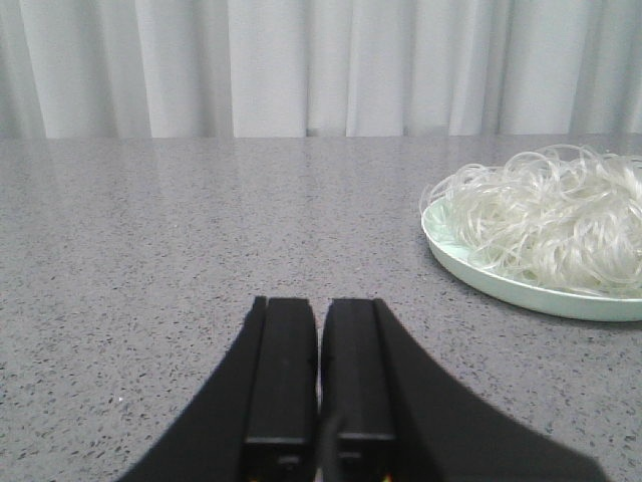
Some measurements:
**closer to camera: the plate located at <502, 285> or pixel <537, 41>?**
Pretty sure it's the plate located at <502, 285>.

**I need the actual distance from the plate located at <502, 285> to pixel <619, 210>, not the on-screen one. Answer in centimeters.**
It comes to 7.2 cm.

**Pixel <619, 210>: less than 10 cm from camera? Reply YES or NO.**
NO

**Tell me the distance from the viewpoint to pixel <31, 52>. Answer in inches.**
About 26.6 in.

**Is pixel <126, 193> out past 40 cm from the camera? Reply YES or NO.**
YES

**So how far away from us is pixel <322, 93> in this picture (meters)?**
0.714 m, roughly.

